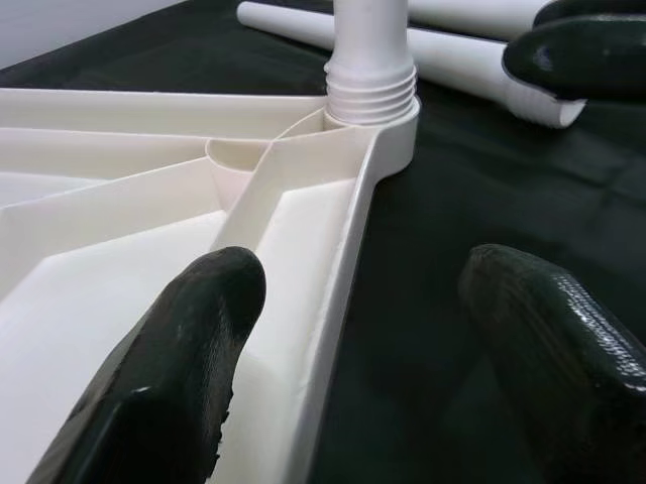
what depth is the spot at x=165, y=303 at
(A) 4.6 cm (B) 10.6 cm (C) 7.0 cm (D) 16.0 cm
(C)
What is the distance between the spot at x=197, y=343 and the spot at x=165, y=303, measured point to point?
1.1 cm
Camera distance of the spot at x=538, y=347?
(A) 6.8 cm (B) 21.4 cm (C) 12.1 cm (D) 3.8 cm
(A)
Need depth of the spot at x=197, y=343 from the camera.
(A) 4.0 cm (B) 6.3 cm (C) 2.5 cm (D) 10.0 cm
(B)
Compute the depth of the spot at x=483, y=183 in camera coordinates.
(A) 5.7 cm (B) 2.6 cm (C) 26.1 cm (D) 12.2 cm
(C)
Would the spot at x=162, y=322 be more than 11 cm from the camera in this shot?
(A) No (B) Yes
(A)
